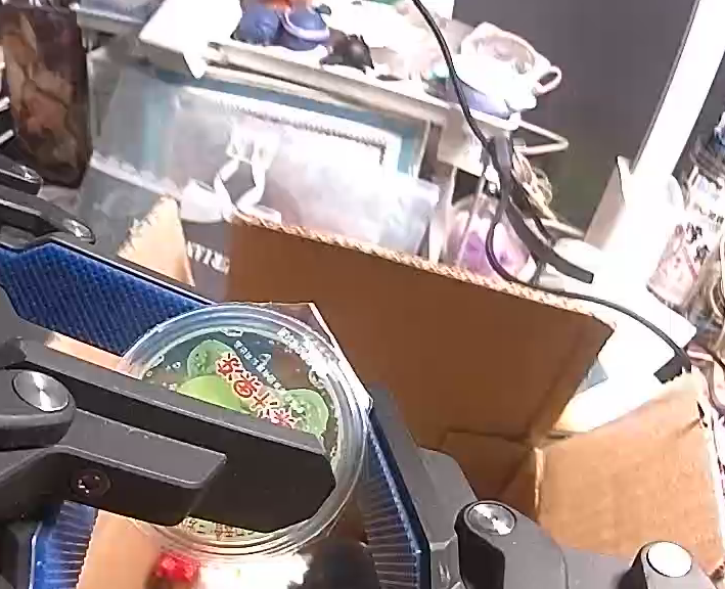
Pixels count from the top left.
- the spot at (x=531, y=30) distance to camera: 48.7 centimetres.
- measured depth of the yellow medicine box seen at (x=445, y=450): Not found.
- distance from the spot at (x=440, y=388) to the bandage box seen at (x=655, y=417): No bandage box in this image.
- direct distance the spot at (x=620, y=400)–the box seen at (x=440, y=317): 17.8 centimetres.
